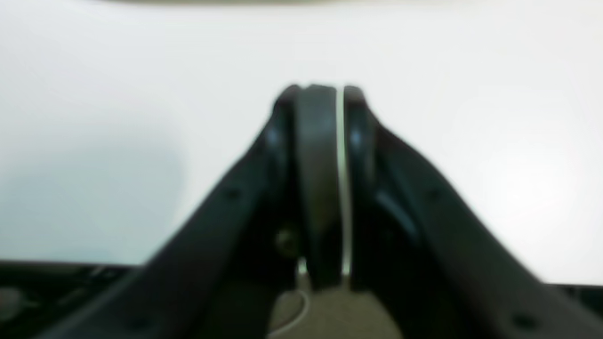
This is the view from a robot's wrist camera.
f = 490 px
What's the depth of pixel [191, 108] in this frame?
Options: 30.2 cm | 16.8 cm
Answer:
16.8 cm
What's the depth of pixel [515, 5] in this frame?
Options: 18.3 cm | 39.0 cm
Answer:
18.3 cm
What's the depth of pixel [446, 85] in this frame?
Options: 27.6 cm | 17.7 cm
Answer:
17.7 cm
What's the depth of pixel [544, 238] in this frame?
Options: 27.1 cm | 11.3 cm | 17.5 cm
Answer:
17.5 cm
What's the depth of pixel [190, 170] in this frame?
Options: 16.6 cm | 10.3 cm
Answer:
16.6 cm
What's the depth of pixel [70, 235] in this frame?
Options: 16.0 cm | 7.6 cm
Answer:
16.0 cm
